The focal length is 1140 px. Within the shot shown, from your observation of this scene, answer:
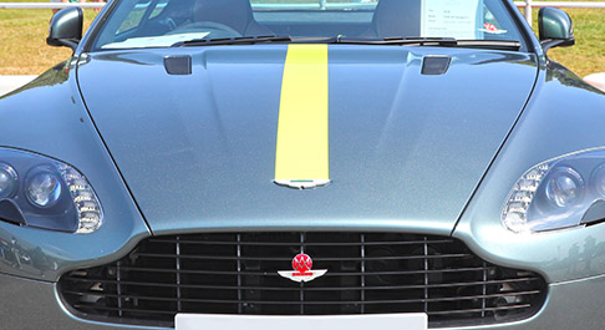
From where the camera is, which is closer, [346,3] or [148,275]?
[148,275]

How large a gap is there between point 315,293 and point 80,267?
0.54 metres

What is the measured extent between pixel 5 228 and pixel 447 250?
105 centimetres

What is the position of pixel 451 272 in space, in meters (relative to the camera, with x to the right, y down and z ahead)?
(0.34, 0.25, 2.60)

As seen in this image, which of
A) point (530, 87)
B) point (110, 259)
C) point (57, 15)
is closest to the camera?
point (110, 259)

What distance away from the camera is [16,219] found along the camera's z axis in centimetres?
274

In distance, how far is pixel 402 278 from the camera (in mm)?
2605

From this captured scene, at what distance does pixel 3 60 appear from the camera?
14.0 m

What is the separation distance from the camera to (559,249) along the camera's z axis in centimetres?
264

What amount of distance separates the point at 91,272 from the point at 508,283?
0.97 meters

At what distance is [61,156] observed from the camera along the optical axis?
2.85 meters

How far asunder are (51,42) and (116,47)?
0.40m

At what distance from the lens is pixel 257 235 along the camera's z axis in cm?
259

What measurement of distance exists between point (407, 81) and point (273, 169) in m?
0.71

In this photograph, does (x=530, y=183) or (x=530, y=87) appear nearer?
(x=530, y=183)

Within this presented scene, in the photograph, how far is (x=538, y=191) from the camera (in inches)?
108

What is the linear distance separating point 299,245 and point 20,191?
736mm

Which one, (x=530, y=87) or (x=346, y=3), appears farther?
(x=346, y=3)

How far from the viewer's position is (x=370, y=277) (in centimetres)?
259

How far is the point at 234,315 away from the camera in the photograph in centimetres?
255

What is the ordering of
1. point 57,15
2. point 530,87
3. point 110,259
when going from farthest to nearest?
point 57,15
point 530,87
point 110,259

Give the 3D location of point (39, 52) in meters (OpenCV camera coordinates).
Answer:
(-3.37, -1.44, 14.59)

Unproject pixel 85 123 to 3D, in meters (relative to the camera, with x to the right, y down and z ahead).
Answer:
(-0.58, -0.11, 3.01)
